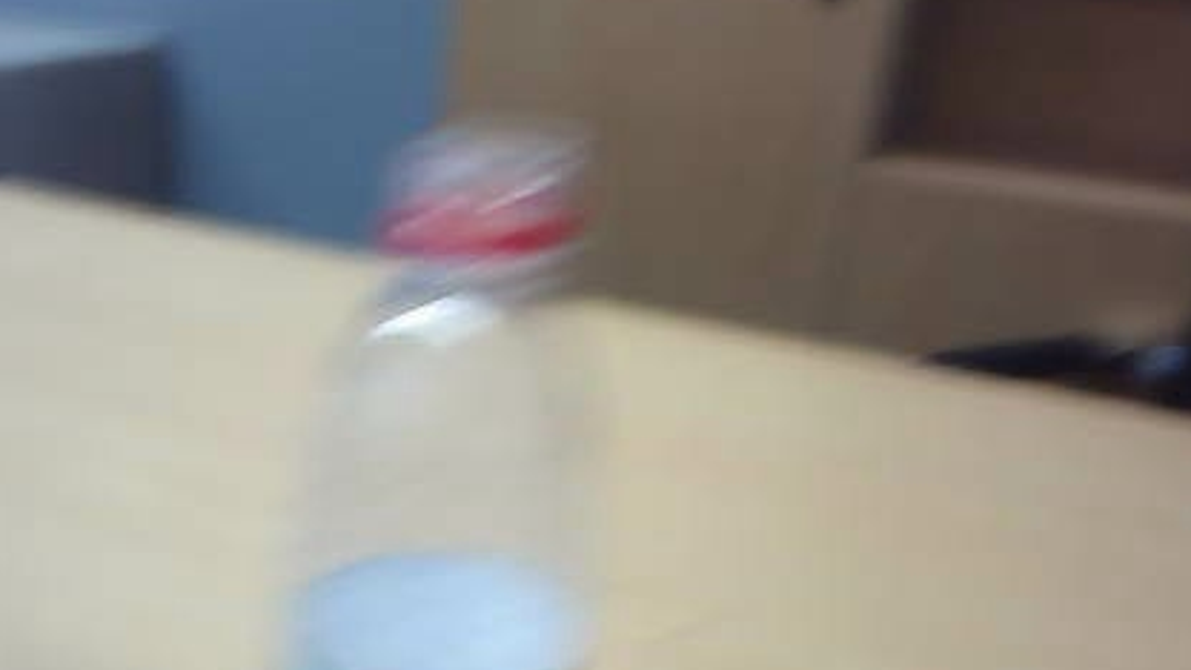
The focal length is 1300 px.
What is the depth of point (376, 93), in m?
2.13
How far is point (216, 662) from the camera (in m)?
0.47
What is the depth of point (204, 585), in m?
0.52
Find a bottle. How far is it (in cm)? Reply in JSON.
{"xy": [436, 622], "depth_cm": 24.9}
